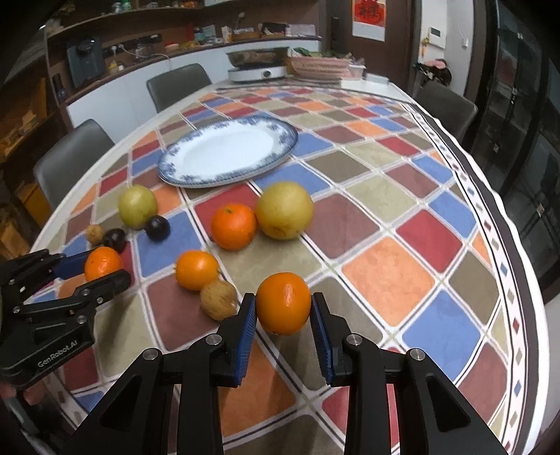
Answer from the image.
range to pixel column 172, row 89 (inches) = 27.7
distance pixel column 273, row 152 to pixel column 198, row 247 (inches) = 6.4
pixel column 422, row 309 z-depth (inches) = 5.7
